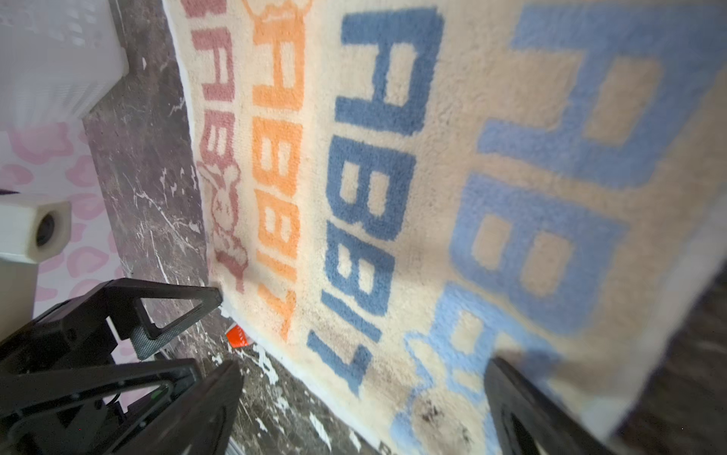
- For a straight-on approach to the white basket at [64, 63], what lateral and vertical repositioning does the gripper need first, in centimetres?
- Left 25.6 centimeters, then up 10.7 centimeters
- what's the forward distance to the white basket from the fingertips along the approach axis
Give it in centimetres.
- About 19.9 centimeters
